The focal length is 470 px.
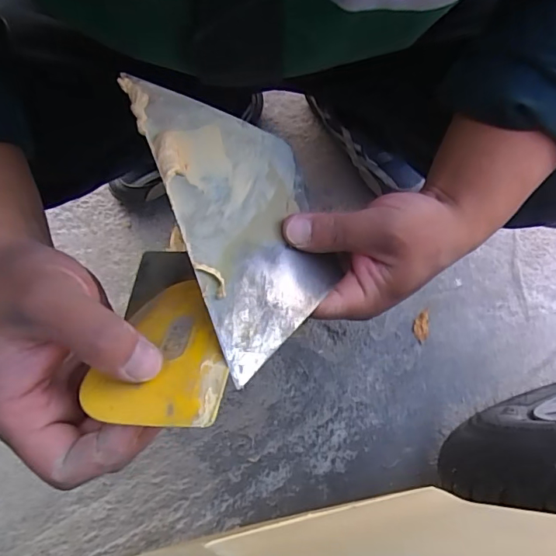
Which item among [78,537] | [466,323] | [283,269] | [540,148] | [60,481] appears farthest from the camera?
[466,323]

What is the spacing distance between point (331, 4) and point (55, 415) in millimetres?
253

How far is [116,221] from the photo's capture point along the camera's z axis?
714mm

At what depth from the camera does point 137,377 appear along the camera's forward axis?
21.6 cm

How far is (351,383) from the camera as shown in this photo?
0.631 metres

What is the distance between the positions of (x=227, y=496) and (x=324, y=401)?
0.170 m

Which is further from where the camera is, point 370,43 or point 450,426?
point 450,426

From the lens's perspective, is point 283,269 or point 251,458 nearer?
point 283,269

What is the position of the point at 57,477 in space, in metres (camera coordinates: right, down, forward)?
(-0.097, 0.088, 0.209)

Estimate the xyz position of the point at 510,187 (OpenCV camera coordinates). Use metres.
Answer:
(0.151, -0.059, 0.308)

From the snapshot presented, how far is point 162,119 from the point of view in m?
0.266

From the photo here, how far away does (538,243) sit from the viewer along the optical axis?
2.271ft

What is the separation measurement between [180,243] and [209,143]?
42.6 centimetres

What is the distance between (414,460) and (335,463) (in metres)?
0.099

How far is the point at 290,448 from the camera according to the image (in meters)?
0.610

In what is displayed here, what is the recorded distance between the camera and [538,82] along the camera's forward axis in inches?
11.60

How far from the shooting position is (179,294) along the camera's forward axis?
0.879 feet

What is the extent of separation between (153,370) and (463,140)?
0.842 ft

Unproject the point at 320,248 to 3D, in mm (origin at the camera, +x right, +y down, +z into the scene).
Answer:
(25, -18, 285)

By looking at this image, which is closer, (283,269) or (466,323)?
(283,269)

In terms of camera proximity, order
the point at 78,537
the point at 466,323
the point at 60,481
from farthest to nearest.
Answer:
the point at 466,323 → the point at 78,537 → the point at 60,481

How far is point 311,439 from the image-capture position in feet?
2.009

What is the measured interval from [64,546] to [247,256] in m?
0.525
